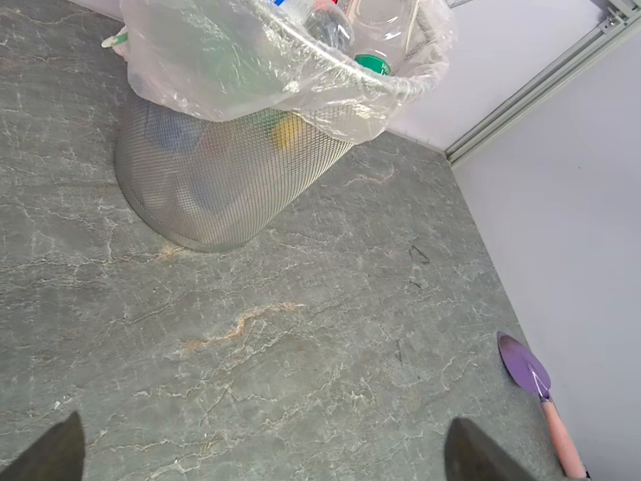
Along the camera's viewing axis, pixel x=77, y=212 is 37.8 cm out.
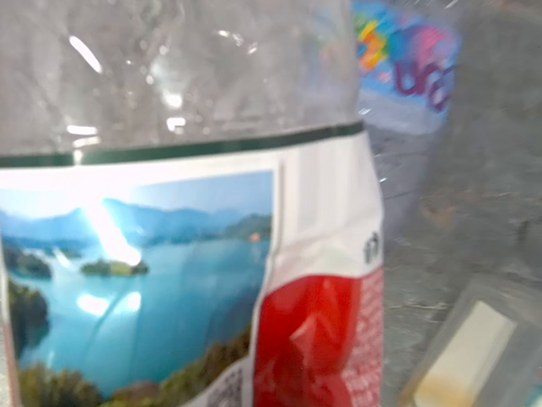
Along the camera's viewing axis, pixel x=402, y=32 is 22.8 cm out.
